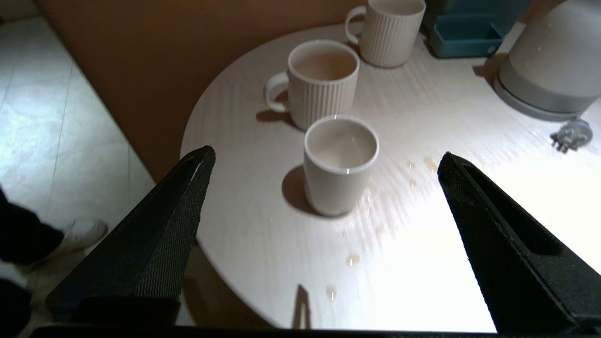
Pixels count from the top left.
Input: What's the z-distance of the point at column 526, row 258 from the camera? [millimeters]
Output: About 73 millimeters
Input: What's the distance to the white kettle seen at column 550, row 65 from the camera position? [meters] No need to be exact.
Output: About 0.42 meters
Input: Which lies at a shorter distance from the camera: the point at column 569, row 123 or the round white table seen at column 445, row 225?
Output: The round white table seen at column 445, row 225
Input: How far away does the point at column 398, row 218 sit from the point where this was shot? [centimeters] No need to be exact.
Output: About 36 centimeters
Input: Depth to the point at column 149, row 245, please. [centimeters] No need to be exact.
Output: About 7 centimeters
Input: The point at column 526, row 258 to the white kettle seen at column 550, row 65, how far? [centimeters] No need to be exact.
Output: About 49 centimeters
